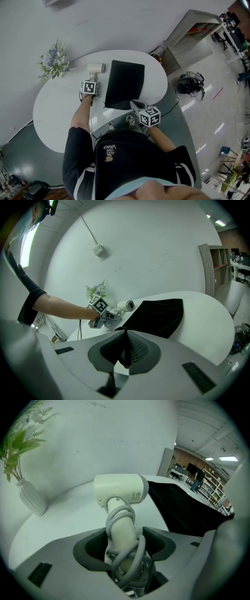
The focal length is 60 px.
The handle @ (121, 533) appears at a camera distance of 7 centimetres.
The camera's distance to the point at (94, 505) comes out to 16 centimetres.
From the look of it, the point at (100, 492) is 11 centimetres from the camera.
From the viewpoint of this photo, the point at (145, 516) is 14 centimetres away.
